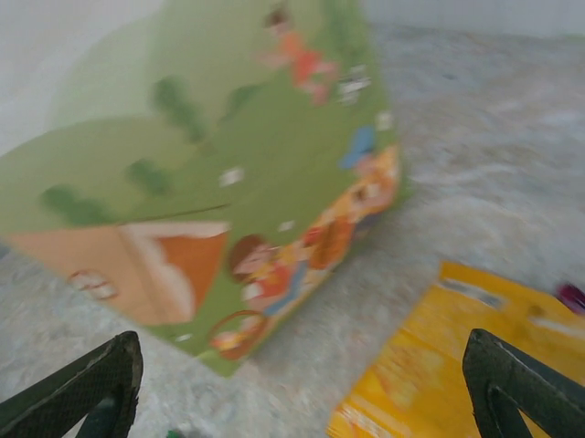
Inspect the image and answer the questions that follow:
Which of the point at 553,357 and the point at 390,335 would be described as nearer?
the point at 553,357

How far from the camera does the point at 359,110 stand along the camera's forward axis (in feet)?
0.705

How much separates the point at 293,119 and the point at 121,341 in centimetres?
13.7

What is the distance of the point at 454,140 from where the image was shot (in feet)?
1.167

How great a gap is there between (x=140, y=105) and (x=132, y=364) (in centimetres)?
9.7

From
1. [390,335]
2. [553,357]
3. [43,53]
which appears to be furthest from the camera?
[390,335]

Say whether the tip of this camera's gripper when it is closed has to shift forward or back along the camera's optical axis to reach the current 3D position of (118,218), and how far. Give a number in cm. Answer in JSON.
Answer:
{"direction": "forward", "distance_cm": 5.5}

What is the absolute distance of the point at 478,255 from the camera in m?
0.277

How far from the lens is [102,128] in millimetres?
134

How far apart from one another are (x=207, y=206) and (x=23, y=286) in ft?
1.413

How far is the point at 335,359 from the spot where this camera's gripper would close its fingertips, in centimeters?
18.7

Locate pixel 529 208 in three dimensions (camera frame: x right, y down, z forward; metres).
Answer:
(0.188, -0.009, 0.285)

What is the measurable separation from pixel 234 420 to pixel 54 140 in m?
0.229

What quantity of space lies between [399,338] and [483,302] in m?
0.059

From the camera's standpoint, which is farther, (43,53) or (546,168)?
(546,168)

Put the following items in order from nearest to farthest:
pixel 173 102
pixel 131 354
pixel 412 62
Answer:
pixel 131 354 < pixel 173 102 < pixel 412 62

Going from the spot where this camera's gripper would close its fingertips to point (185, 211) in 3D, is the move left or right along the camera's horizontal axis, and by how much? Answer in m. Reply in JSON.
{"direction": "left", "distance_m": 0.053}

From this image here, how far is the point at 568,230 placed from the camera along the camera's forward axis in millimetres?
264

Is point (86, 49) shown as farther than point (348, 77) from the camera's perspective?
No

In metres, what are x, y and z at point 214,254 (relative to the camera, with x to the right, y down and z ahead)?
(-0.042, 0.018, 0.186)

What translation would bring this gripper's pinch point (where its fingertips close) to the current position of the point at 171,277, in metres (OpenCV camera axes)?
(-0.064, -0.006, 0.083)

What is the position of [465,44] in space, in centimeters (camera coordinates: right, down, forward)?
(21.4, -22.1, 44.6)

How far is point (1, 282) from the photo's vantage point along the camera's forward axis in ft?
1.577

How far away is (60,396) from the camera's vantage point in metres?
0.064

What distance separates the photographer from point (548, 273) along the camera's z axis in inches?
9.88

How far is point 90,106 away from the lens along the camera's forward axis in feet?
0.424

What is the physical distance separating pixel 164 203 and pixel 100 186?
0.087ft
